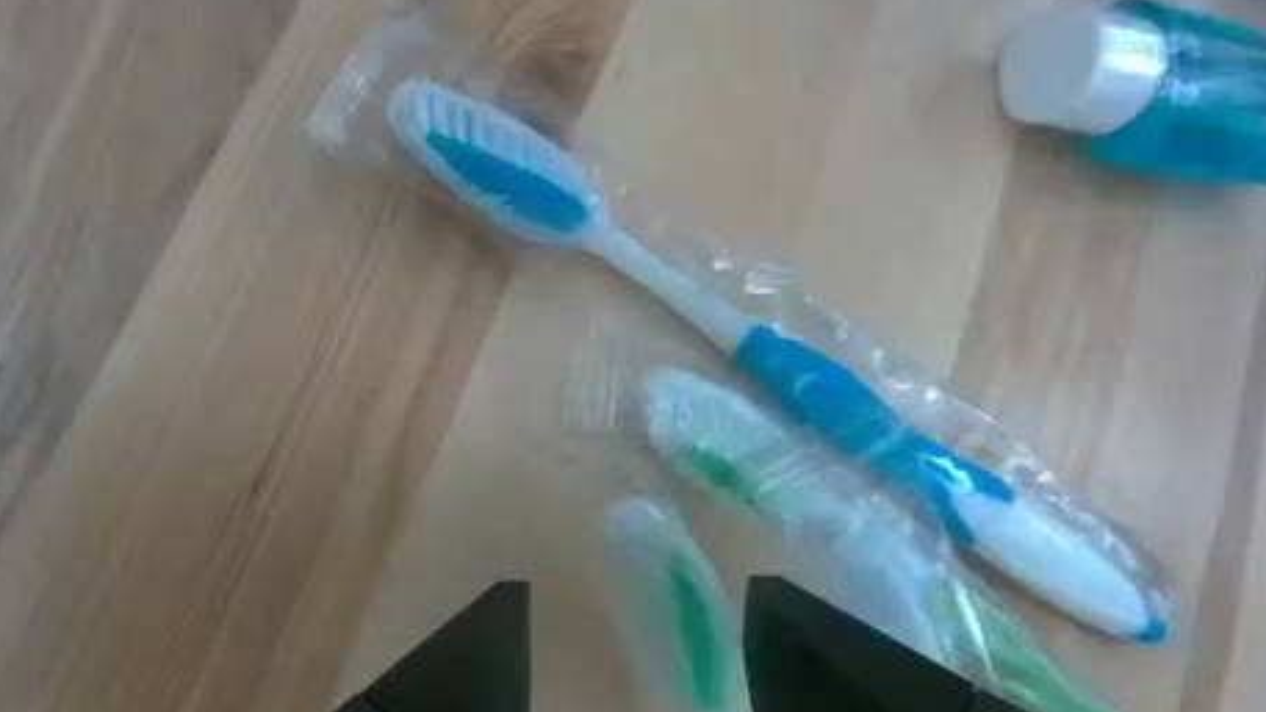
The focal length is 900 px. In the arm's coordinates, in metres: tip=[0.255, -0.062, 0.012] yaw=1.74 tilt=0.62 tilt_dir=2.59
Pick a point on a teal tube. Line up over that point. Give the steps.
Teal tube: pixel (1184, 92)
Spot straight below the gripper: (556, 591)
Error right in the image ≈ 0.129 m
Error up in the image ≈ 0.097 m
Image right, in the arm's axes = (cos(yaw), sin(yaw)) = (cos(1.74), sin(1.74)) = (-0.168, 0.986)
Image up, in the arm's axes = (-sin(yaw), cos(yaw)) = (-0.986, -0.168)
Move = error right * image right + error up * image up = 0.129 * (-0.168, 0.986) + 0.097 * (-0.986, -0.168) = (-0.117, 0.111) m
Goal = tip + move = (0.255, -0.062) + (-0.117, 0.111) = (0.138, 0.049) m
Length of the move = sqrt((-0.117)^2 + 0.111^2) = 0.161 m
Lined up already (within 0.02 m)? 0.161 >= 0.02, so no
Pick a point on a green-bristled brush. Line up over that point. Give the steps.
Green-bristled brush: pixel (685, 630)
Spot straight below the gripper: (556, 591)
Error right in the image ≈ 0.022 m
Error up in the image ≈ -0.007 m
Image right, in the arm's axes = (cos(yaw), sin(yaw)) = (cos(1.74), sin(1.74)) = (-0.168, 0.986)
Image up, in the arm's axes = (-sin(yaw), cos(yaw)) = (-0.986, -0.168)
Move = error right * image right + error up * image up = 0.022 * (-0.168, 0.986) + (-0.007) * (-0.986, -0.168) = (0.003, 0.023) m
Goal = tip + move = (0.255, -0.062) + (0.003, 0.023) = (0.258, -0.039) m
Length of the move = sqrt(0.003^2 + 0.023^2) = 0.023 m
Lined up already (within 0.02 m)? 0.023 >= 0.02, so no
